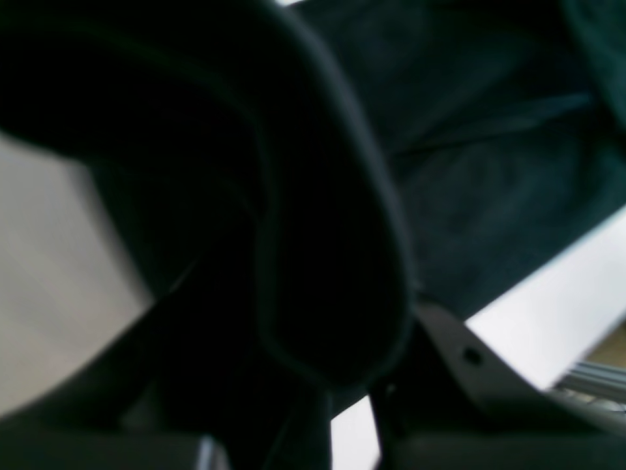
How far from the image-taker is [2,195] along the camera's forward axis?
0.161 metres

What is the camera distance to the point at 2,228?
0.527 feet

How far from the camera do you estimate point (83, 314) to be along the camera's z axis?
0.170 m

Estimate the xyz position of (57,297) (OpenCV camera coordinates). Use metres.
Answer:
(-0.124, 0.031, 0.166)

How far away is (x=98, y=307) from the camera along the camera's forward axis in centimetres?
17.2

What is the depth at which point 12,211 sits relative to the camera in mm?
162

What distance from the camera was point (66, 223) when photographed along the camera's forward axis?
0.169 meters

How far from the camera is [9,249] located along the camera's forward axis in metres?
0.161

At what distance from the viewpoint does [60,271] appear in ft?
0.550

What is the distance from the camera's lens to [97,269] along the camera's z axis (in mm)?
173
